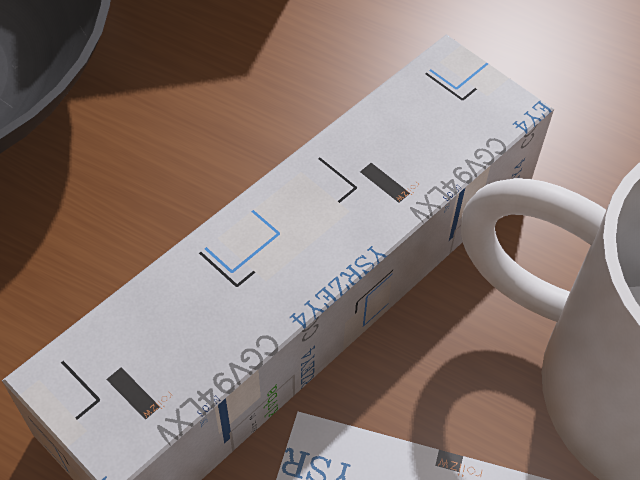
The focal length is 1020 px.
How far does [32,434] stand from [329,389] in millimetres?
90

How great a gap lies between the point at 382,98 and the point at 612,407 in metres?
0.120

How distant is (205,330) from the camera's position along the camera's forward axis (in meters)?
0.280

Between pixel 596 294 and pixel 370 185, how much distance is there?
3.12 inches

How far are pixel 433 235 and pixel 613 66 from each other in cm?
12.3

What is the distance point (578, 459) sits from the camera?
302 mm

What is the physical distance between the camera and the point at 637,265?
1.044ft

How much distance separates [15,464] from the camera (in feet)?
0.981

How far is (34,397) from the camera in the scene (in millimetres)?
268

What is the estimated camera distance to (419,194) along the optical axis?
12.03 inches

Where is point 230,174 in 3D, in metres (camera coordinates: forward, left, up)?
(0.357, 0.031, 0.023)

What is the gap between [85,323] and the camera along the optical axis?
280 mm

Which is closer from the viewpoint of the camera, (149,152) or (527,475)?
(527,475)

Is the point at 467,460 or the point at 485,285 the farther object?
the point at 485,285

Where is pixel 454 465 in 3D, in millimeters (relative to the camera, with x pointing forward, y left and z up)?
(301, -40, -66)

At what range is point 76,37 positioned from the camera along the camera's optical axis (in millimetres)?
361

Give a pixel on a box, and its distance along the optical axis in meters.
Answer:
(279,277), 0.289 meters

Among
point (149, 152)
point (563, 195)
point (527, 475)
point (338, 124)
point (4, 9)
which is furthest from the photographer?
point (4, 9)
